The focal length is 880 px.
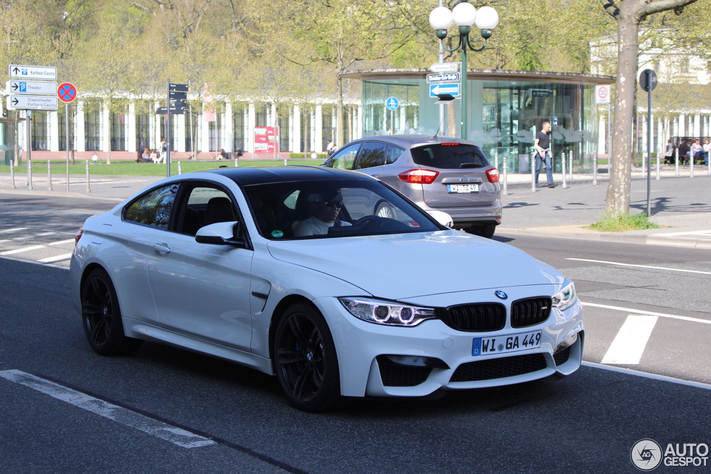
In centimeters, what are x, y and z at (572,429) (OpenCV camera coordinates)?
(116, 103, 468)

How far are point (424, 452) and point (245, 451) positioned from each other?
89cm

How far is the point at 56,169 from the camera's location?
50101 mm

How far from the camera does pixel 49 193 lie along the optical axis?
29316mm

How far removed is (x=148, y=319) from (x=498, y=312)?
2.75m

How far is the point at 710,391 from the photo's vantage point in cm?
548

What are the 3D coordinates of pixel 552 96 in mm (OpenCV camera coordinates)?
(7774, -5560, 34593)

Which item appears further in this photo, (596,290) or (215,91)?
(215,91)

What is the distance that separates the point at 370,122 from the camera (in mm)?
33157

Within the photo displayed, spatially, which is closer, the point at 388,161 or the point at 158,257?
the point at 158,257

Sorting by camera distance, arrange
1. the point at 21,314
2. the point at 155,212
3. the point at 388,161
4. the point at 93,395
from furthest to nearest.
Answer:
1. the point at 388,161
2. the point at 21,314
3. the point at 155,212
4. the point at 93,395

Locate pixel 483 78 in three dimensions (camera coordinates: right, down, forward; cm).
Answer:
(476, -589, 3253)

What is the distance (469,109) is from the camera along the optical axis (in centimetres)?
3384

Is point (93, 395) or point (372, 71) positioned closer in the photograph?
point (93, 395)

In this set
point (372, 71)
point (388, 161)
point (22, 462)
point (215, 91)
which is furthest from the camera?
point (215, 91)

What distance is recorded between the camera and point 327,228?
5766 millimetres

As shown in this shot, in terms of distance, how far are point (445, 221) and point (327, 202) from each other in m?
1.02

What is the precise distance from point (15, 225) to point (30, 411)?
13905mm

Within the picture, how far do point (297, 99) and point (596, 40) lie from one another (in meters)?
35.9

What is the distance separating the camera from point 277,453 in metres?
4.33

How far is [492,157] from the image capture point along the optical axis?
112 ft

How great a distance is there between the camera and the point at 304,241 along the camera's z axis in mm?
5441

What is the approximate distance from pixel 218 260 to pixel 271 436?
143 centimetres
